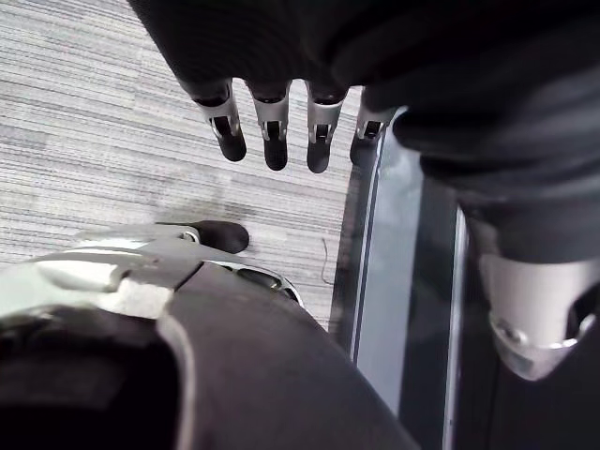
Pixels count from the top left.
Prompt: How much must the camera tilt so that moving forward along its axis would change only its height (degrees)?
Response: 15

